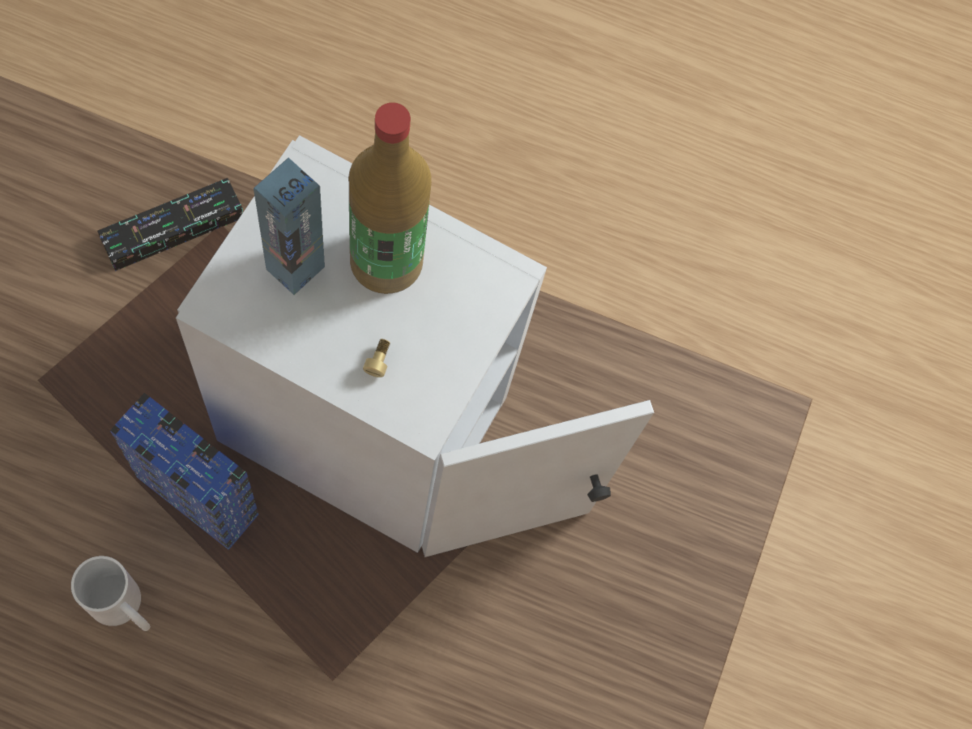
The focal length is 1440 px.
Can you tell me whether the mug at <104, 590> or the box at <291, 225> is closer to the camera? the box
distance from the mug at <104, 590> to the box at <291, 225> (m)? approximately 0.69m
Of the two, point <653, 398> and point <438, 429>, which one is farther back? point <653, 398>
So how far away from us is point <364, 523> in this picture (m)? approximately 1.86m
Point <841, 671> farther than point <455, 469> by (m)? approximately 1.20m
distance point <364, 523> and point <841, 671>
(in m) approximately 1.19m
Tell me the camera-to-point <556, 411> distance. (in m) approximately 1.93m
